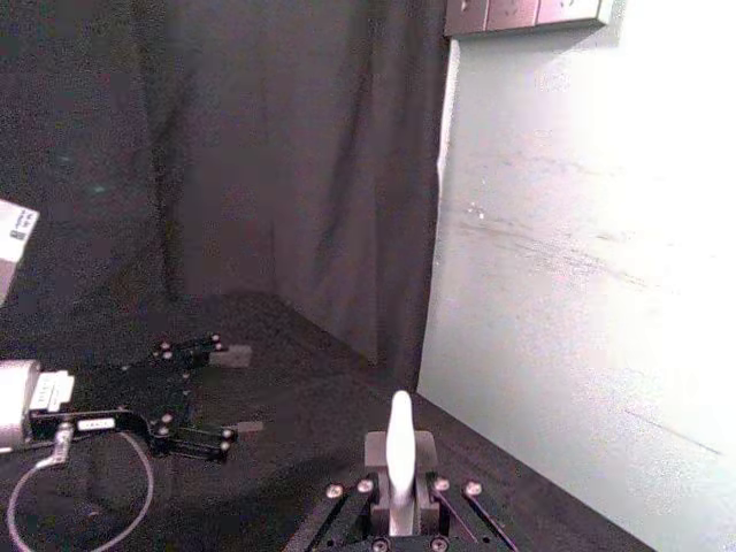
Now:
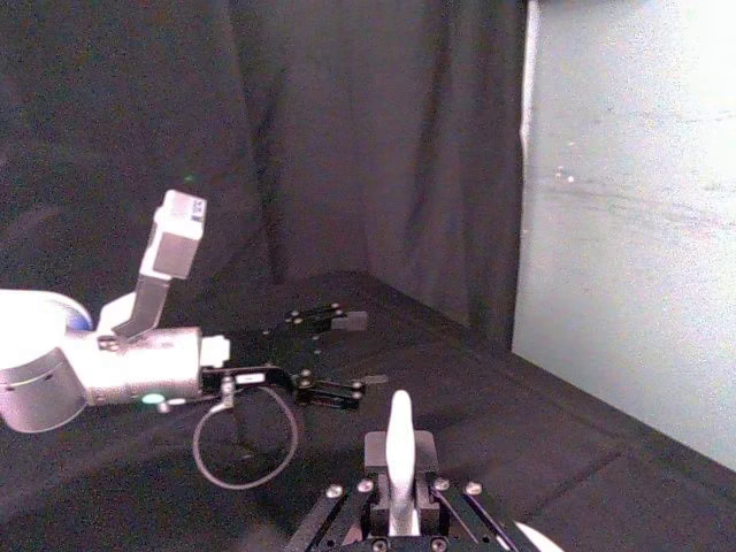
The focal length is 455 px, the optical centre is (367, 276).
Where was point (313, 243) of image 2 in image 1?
[214, 259]
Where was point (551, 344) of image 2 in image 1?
[455, 378]
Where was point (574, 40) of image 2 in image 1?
[492, 83]
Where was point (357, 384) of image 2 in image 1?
[226, 432]
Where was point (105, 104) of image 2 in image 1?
out of view
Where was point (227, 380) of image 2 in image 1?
[64, 426]
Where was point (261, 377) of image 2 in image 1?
[110, 423]
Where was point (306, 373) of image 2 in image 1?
[167, 418]
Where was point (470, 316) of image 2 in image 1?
[378, 347]
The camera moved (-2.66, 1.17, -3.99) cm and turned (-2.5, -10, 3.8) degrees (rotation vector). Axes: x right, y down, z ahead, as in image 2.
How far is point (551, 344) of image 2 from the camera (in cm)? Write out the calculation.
In image 1: (455, 378)
Lens distortion: small
With the camera's turn undone = (455, 378) rotated by (2.5, 10, -3.8) degrees = (546, 353)
Disparity in y = 353 − 344 = 9 px, too small to triangulate
Depth by eye ≈ 92.6 cm
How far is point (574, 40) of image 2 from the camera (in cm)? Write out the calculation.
In image 1: (492, 83)
Lens distortion: small
With the camera's turn undone = (492, 83) rotated by (2.5, 10, -3.8) degrees = (571, 34)
Disparity in y = 34 − 40 = -6 px, too small to triangulate
Depth by eye ≈ 74.7 cm
